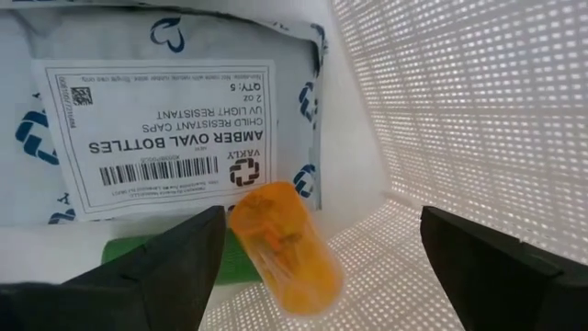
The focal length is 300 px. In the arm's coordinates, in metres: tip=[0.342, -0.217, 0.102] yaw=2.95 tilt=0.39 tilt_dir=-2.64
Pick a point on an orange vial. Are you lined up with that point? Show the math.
Orange vial: at (279, 244)
Spot straight below the gripper: (288, 188)
Offset right in the image ≈ -0.007 m
Offset up in the image ≈ -0.028 m
Image right, in the arm's axes = (cos(yaw), sin(yaw)) = (cos(2.95), sin(2.95)) = (-0.982, 0.190)
Image up, in the arm's axes = (-sin(yaw), cos(yaw)) = (-0.190, -0.982)
Move = offset right · image right + offset up · image up = -0.007 · (-0.982, 0.190) + (-0.028) · (-0.190, -0.982) = (0.012, 0.026) m
Target = tip + move = (0.342, -0.217) + (0.012, 0.026) = (0.354, -0.191) m
Length of the move = √(0.012² + 0.026²) = 0.029 m
Lined up (within 0.02 m)? 0.029 ≥ 0.02, so no
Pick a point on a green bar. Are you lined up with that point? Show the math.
Green bar: at (241, 266)
Spot straight below the gripper: (288, 188)
Offset right in the image ≈ -0.025 m
Offset up in the image ≈ -0.050 m
Image right, in the arm's axes = (cos(yaw), sin(yaw)) = (cos(2.95), sin(2.95)) = (-0.982, 0.190)
Image up, in the arm's axes = (-sin(yaw), cos(yaw)) = (-0.190, -0.982)
Move = offset right · image right + offset up · image up = -0.025 · (-0.982, 0.190) + (-0.050) · (-0.190, -0.982) = (0.034, 0.044) m
Target = tip + move = (0.342, -0.217) + (0.034, 0.044) = (0.376, -0.173) m
Length of the move = √(0.034² + 0.044²) = 0.056 m
Lined up (within 0.02 m)? 0.056 ≥ 0.02, so no
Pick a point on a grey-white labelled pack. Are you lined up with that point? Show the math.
Grey-white labelled pack: at (165, 119)
Spot straight below the gripper: (288, 188)
Offset right in the image ≈ -0.060 m
Offset up in the image ≈ 0.036 m
Image right, in the arm's axes = (cos(yaw), sin(yaw)) = (cos(2.95), sin(2.95)) = (-0.982, 0.190)
Image up, in the arm's axes = (-sin(yaw), cos(yaw)) = (-0.190, -0.982)
Move = offset right · image right + offset up · image up = -0.060 · (-0.982, 0.190) + 0.036 · (-0.190, -0.982) = (0.052, -0.047) m
Target = tip + move = (0.342, -0.217) + (0.052, -0.047) = (0.394, -0.264) m
Length of the move = √(0.052² + (-0.047)²) = 0.070 m
Lined up (within 0.02 m)? 0.070 ≥ 0.02, so no
